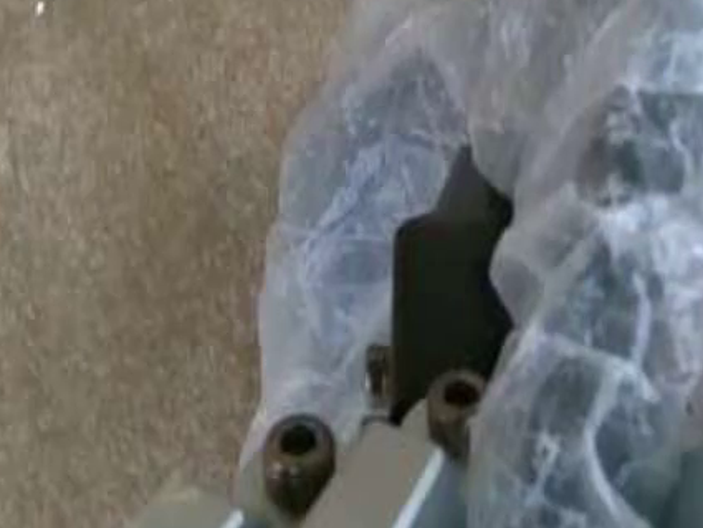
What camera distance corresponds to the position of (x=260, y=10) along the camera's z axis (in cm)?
39.5

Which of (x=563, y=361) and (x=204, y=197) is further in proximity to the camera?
(x=204, y=197)

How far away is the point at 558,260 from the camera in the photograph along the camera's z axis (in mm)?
97

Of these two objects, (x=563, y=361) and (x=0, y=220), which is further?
(x=0, y=220)

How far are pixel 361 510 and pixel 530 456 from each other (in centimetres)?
2.0

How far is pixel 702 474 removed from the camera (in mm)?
90

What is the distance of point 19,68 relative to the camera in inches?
15.52

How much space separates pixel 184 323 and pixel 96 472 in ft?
0.198

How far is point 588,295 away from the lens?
94 millimetres

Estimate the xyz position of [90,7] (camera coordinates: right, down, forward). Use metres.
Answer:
(-0.126, -0.094, 0.398)

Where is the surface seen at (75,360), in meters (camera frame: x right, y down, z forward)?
(-0.123, 0.032, 0.374)

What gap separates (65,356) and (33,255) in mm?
39

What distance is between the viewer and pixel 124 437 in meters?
0.368

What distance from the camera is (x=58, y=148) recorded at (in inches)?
15.28

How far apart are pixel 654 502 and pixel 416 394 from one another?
0.122ft

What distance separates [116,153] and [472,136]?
0.932ft

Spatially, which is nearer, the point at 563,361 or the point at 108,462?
the point at 563,361

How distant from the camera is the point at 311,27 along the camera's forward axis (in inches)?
15.46

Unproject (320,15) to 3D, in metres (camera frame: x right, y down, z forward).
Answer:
(-0.015, -0.091, 0.393)

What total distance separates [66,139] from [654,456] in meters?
0.345

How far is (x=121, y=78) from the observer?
392 mm
